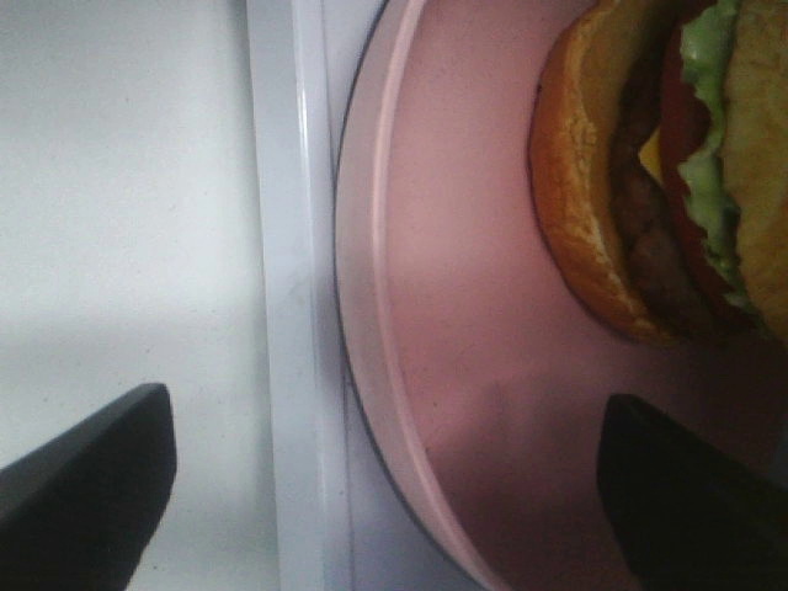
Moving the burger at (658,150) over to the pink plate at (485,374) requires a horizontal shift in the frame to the left.
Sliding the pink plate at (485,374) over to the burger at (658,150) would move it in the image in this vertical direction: up.
